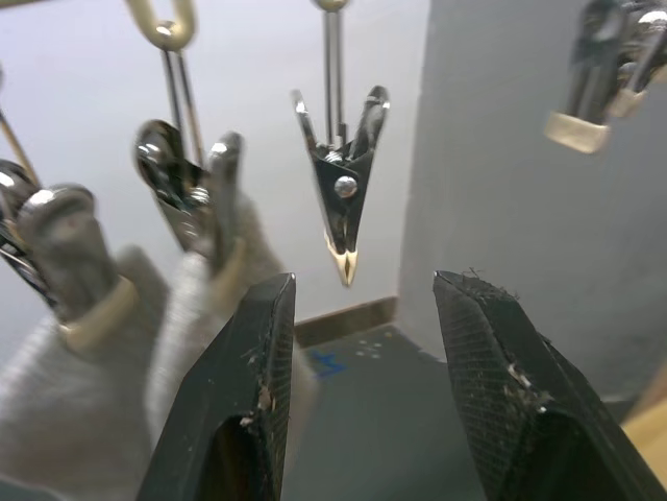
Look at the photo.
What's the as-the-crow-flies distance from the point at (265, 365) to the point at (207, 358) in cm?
1.0 cm

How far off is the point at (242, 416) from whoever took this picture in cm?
6.0 cm

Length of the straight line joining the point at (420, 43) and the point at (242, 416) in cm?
93.6 cm

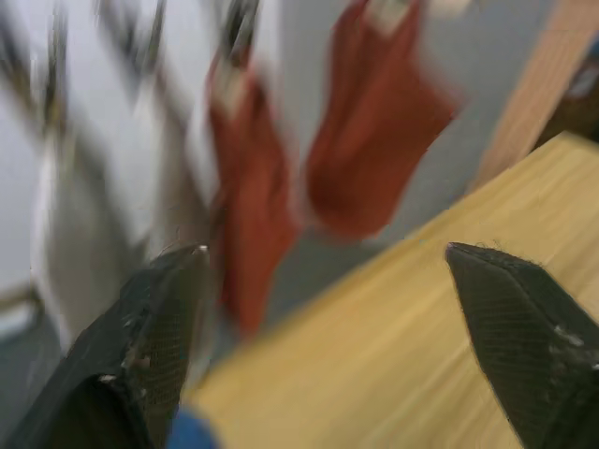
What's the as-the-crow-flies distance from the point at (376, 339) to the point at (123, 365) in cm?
24.6 cm

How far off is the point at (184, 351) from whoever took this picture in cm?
8.1 cm

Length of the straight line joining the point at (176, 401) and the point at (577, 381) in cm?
7.4 cm

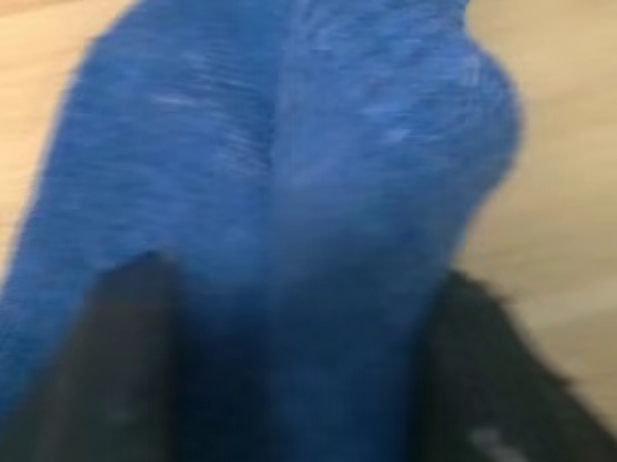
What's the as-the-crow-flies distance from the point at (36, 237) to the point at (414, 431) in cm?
5.9 cm

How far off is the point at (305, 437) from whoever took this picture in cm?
7.6 cm

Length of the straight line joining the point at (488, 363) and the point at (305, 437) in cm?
1.9 cm

